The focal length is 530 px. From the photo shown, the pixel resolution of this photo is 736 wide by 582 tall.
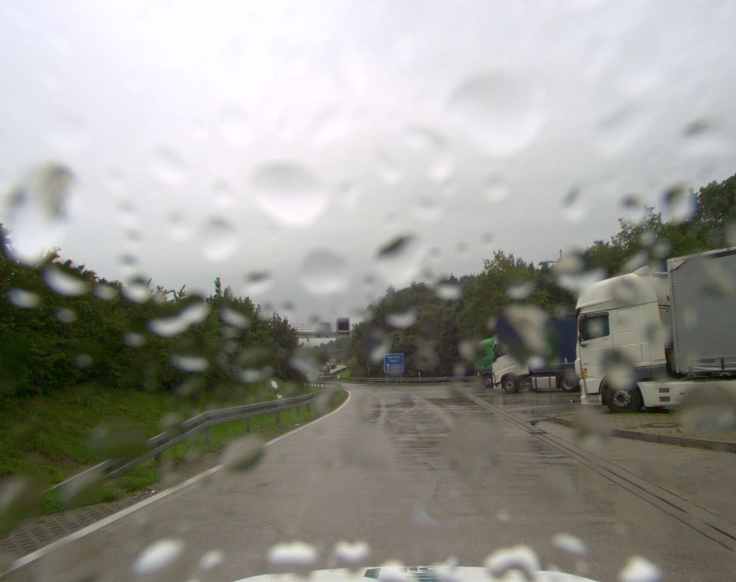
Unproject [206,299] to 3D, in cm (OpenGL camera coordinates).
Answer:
(-716, -48, -2449)

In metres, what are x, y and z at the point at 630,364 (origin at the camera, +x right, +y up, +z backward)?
(6.94, -1.89, -13.38)

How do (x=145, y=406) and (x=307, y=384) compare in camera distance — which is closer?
(x=145, y=406)

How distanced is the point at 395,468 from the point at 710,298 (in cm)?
937

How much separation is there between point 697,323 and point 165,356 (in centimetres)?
1502

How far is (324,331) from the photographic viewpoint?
6341 centimetres

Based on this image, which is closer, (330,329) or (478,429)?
(478,429)

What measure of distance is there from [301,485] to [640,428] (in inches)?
290

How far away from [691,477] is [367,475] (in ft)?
14.3

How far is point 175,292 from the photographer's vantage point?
851 inches

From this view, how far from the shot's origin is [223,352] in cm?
2134

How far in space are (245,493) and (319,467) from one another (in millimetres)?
1879

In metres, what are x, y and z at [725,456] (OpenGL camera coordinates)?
(5.49, -2.48, -7.48)

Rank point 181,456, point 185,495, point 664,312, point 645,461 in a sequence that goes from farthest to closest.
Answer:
point 664,312, point 181,456, point 645,461, point 185,495

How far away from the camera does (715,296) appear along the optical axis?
12.3 m

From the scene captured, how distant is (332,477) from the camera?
7334 millimetres

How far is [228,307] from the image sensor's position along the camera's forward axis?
77.4ft

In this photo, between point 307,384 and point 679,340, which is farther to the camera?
point 307,384

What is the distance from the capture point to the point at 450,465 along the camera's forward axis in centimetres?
802

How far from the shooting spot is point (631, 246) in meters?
34.3

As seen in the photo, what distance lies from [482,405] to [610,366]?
840 cm

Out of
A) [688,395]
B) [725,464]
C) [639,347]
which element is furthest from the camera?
[639,347]

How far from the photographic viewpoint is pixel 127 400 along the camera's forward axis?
49.1ft
